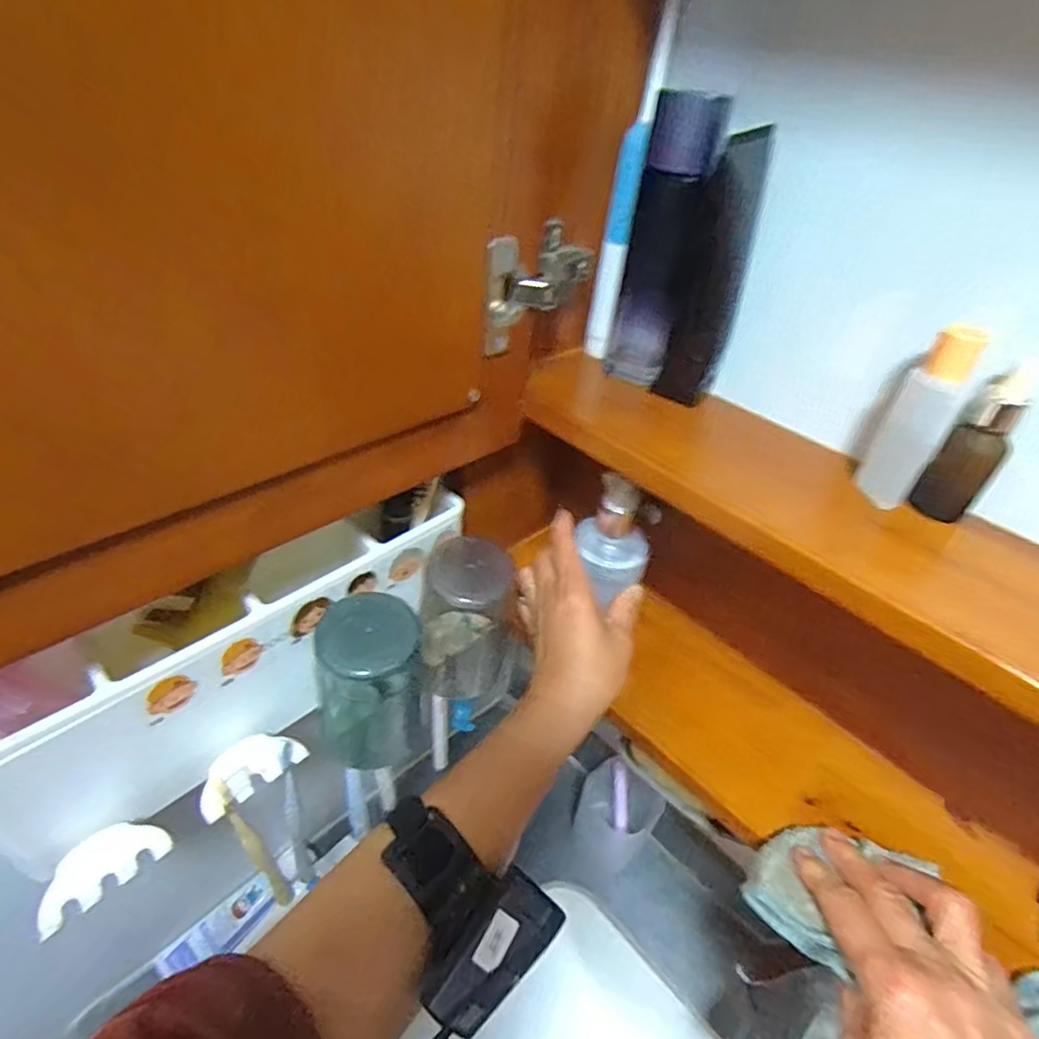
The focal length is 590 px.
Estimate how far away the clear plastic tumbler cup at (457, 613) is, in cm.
43.1
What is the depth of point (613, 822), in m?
0.577
